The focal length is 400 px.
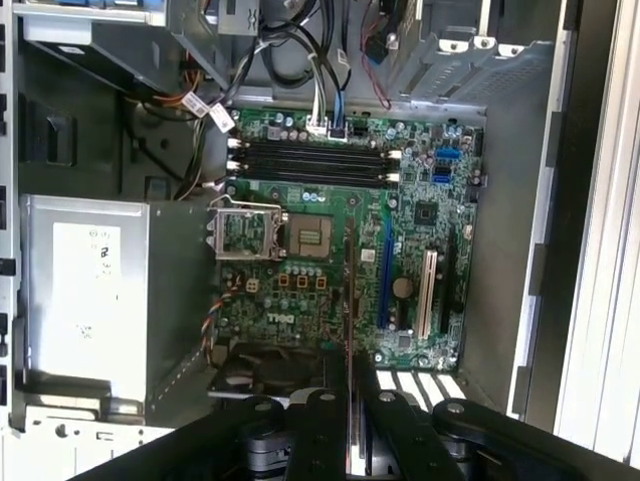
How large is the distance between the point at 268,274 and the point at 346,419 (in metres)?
0.30

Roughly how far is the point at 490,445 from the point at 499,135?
30.1cm

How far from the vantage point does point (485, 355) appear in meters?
0.33

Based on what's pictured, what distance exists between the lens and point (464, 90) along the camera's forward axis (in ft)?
1.08

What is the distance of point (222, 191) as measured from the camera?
0.39m

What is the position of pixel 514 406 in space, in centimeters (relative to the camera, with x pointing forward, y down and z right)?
(24.4, 10.3, 12.1)

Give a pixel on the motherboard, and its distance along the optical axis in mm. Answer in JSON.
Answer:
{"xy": [299, 271], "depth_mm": 392}

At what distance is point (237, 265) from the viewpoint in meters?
0.39

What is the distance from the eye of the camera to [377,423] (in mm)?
101

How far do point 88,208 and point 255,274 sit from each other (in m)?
0.17

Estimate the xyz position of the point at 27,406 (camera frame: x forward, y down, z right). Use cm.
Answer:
(24.7, 10.4, -18.5)

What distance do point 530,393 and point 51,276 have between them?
309 millimetres

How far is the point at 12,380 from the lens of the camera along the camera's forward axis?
0.25 metres

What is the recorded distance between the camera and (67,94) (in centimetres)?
29.3

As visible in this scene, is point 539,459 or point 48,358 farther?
point 48,358

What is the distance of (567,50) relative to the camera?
223 millimetres

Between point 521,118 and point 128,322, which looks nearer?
point 128,322

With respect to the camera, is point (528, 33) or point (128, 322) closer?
point (128, 322)
